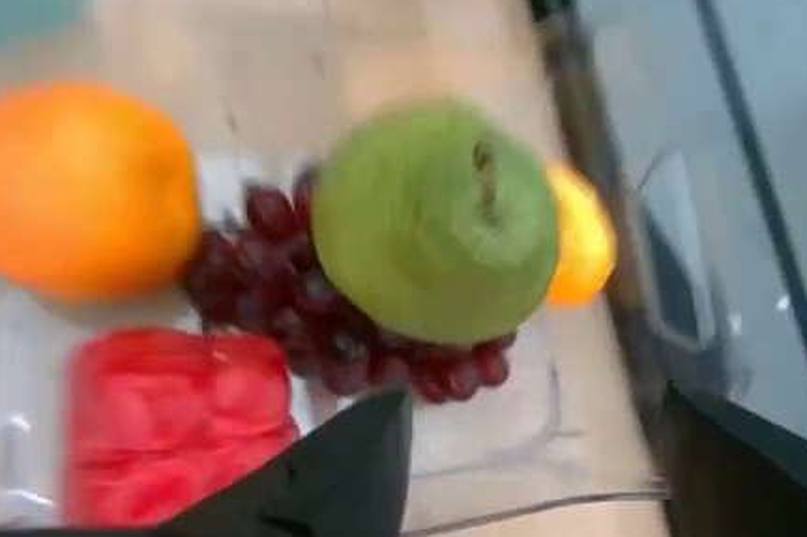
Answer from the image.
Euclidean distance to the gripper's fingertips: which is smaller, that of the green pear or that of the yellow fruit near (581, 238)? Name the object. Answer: The green pear.
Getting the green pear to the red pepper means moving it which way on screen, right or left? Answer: Left.
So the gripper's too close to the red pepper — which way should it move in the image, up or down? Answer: Up.
